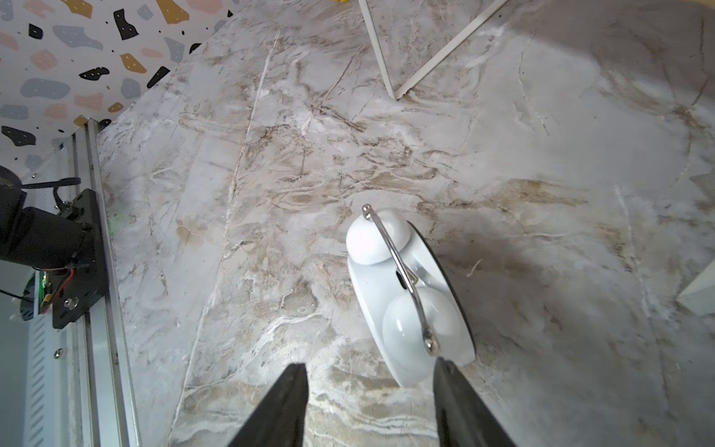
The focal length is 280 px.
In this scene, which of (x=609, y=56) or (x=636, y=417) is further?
(x=609, y=56)

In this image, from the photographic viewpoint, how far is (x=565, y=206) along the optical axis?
0.682 ft

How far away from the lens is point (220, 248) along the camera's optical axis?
32.2cm

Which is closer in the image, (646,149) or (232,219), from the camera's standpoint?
(646,149)

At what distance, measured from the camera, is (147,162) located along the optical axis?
44.8 cm

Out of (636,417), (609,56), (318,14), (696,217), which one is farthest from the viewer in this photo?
(318,14)

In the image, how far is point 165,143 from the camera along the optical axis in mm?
452

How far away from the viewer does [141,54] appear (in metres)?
0.566

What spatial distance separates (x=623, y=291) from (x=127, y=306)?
0.465 metres

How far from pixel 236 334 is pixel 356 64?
321 mm

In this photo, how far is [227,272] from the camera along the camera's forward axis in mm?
305

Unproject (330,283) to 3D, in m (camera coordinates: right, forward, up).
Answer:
(-0.024, 0.257, -0.050)

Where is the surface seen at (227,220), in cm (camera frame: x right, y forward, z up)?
(-15.0, 33.6, 0.3)

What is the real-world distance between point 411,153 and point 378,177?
0.039m

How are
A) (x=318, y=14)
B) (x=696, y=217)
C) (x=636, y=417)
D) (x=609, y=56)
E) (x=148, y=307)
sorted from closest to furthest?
(x=636, y=417)
(x=696, y=217)
(x=609, y=56)
(x=148, y=307)
(x=318, y=14)

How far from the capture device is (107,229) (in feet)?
1.356

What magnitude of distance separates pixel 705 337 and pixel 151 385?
42.5 centimetres

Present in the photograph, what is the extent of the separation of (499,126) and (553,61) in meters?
0.084

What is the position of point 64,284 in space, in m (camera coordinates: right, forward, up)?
(-0.361, 0.370, -0.070)

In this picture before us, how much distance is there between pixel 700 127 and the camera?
0.193m

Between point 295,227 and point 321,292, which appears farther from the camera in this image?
point 295,227

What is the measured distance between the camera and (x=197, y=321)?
0.966 ft

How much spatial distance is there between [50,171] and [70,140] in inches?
2.65
